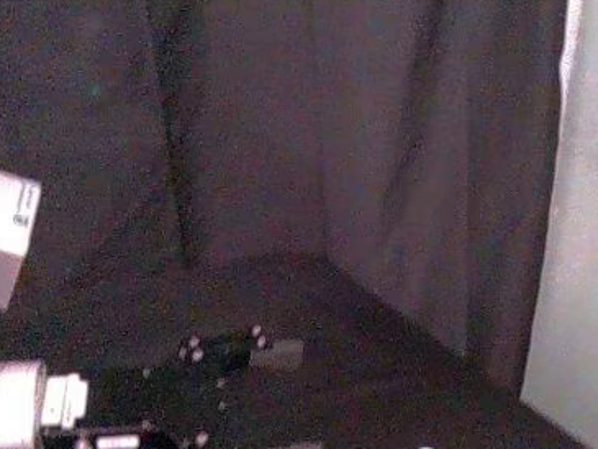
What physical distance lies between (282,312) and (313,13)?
354 millimetres

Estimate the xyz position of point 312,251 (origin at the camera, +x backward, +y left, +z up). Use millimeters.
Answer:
(-919, -20, -39)

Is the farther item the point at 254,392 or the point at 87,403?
the point at 254,392

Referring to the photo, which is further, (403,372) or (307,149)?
(307,149)

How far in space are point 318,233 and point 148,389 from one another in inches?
21.51

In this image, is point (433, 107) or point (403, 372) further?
point (433, 107)

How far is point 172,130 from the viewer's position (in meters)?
0.803

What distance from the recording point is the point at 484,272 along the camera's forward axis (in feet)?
2.970

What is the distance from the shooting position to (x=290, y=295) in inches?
30.87

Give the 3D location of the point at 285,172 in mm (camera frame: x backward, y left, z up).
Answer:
(-865, 15, 66)

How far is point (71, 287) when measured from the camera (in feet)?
2.691

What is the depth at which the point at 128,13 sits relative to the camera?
2.427 feet

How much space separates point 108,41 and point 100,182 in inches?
6.24

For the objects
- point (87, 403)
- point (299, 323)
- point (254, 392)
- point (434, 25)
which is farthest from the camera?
point (434, 25)

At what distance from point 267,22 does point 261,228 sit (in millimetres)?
262

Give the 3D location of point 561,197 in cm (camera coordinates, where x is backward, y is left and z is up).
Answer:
(-86.4, -36.2, 3.8)

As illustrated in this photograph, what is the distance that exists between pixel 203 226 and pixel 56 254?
0.586 ft

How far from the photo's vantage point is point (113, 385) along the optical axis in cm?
38.5

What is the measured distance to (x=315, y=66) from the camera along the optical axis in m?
0.818

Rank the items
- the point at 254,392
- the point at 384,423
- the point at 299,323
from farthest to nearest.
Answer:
the point at 299,323, the point at 254,392, the point at 384,423

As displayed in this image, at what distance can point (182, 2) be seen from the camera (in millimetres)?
755

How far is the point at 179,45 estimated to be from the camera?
30.26 inches

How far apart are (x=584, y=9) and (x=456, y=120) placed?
8.07 inches
